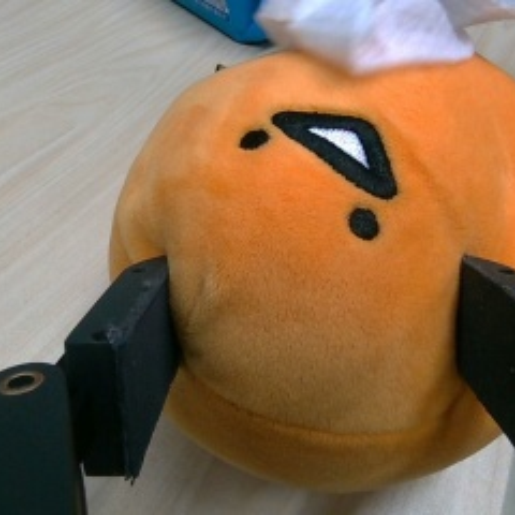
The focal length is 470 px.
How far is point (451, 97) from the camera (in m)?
0.095
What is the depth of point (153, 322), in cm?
8.0
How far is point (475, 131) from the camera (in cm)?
9.5
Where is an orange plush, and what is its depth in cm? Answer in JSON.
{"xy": [357, 280], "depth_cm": 8.1}
